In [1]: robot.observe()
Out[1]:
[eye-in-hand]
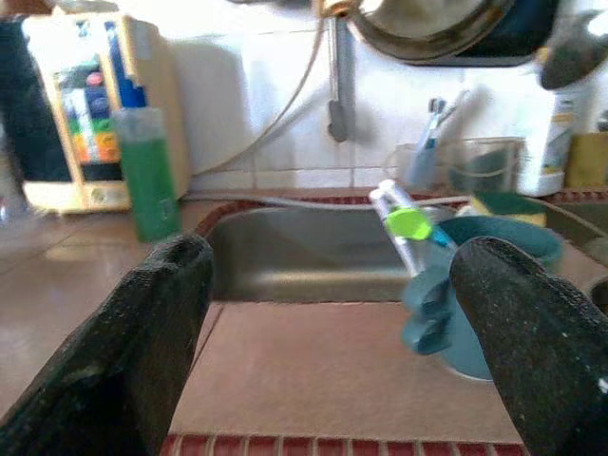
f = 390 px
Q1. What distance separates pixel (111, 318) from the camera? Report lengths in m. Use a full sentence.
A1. Relative to the camera, pixel (111, 318) sits at a depth of 0.064 metres.

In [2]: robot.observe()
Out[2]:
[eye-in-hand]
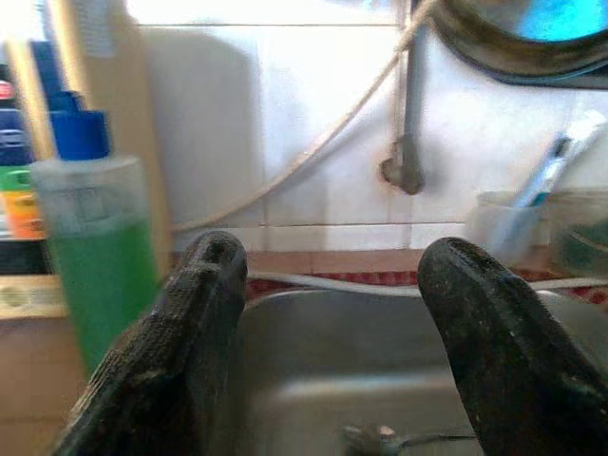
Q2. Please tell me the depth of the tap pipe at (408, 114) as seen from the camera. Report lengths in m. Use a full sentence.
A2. The camera is separated from the tap pipe at (408, 114) by 0.434 metres.

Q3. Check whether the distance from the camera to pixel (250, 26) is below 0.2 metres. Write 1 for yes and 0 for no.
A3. 0

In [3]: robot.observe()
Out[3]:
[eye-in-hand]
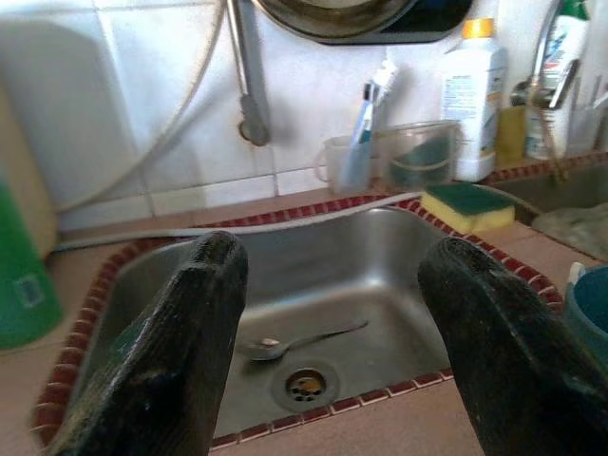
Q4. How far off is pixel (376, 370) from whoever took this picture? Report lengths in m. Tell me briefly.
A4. The z-distance from the camera to pixel (376, 370) is 0.478 metres.

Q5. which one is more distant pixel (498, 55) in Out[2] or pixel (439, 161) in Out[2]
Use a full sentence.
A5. Of pixel (498, 55) in Out[2] and pixel (439, 161) in Out[2], the one sitting further away is pixel (439, 161) in Out[2].

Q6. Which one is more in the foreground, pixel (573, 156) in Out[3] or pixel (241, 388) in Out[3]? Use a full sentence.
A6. When pixel (573, 156) in Out[3] and pixel (241, 388) in Out[3] are compared by distance to the camera, the closer is pixel (241, 388) in Out[3].

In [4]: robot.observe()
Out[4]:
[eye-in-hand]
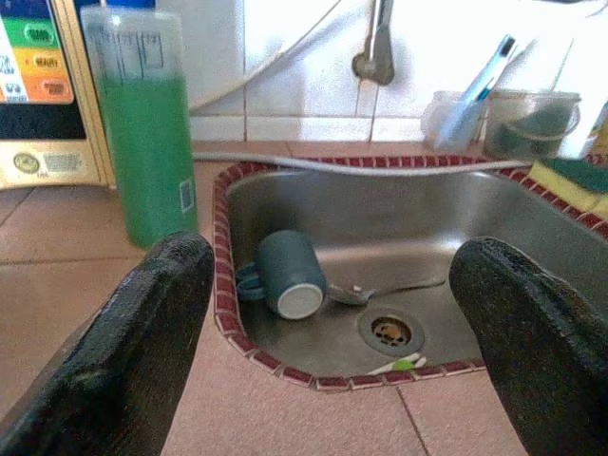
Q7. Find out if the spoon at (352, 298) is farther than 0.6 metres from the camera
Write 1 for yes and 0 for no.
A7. 0

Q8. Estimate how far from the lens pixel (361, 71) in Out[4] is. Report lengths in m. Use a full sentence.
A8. The camera is separated from pixel (361, 71) in Out[4] by 0.507 metres.

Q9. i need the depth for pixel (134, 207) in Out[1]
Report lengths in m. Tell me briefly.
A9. Pixel (134, 207) in Out[1] is at a depth of 0.497 metres.

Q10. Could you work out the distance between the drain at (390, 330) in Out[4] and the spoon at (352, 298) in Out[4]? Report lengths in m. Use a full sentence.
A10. The straight-line distance between the drain at (390, 330) in Out[4] and the spoon at (352, 298) in Out[4] is 0.063 metres.

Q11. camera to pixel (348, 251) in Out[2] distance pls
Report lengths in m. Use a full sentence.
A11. The camera sees pixel (348, 251) in Out[2] at a depth of 0.509 metres.

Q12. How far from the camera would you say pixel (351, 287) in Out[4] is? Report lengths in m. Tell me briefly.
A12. The scene depth at pixel (351, 287) in Out[4] is 0.533 metres.

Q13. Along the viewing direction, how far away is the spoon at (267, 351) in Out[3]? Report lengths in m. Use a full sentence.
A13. Along the camera's viewing axis, the spoon at (267, 351) in Out[3] is 0.515 metres out.

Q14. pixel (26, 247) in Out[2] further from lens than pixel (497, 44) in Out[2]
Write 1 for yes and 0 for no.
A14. 0

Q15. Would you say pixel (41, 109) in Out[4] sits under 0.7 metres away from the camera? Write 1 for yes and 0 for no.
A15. 1

